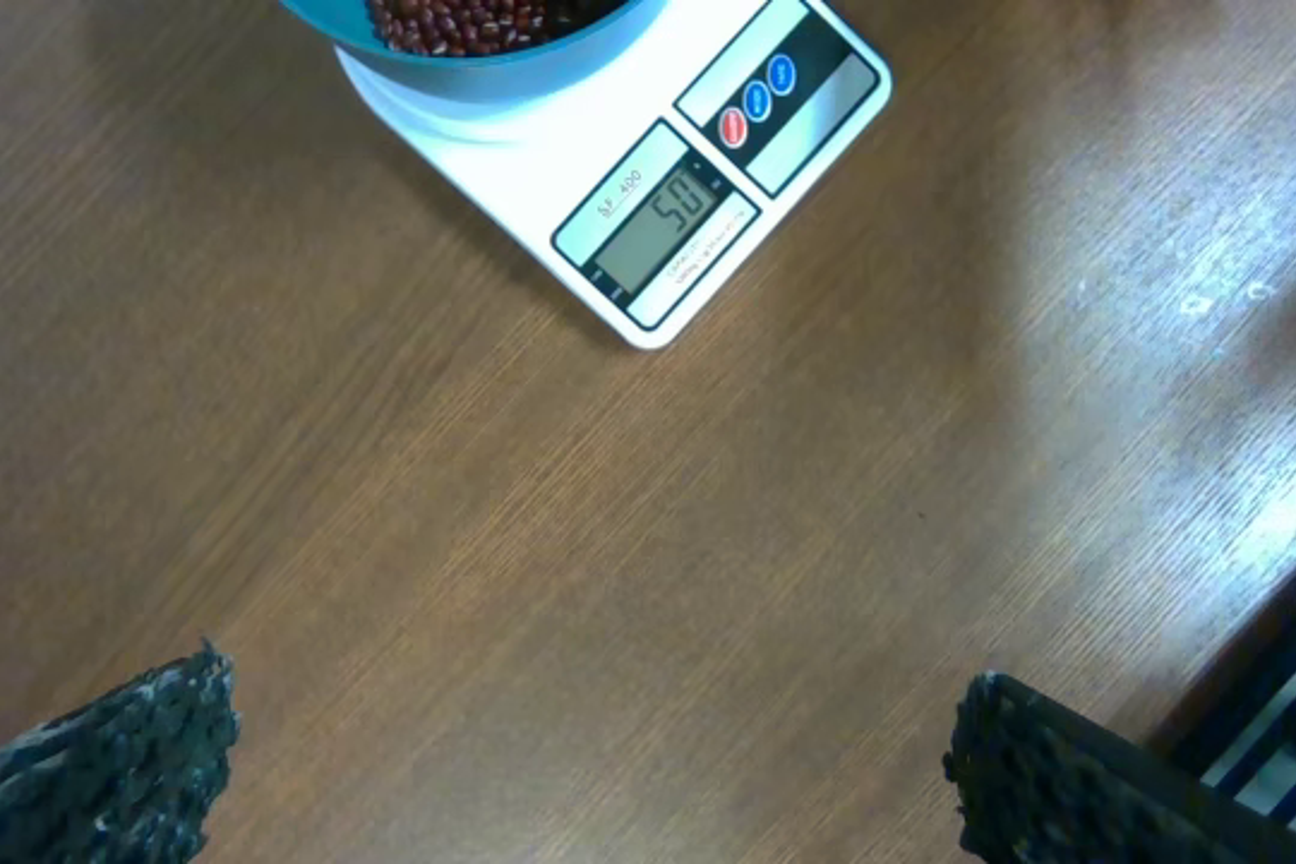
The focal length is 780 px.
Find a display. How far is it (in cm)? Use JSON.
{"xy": [678, 207], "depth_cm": 31.1}
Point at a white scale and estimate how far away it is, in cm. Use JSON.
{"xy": [639, 171], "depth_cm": 30.9}
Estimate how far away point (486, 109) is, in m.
0.291
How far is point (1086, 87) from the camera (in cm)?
32.5
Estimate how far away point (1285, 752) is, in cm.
29.2
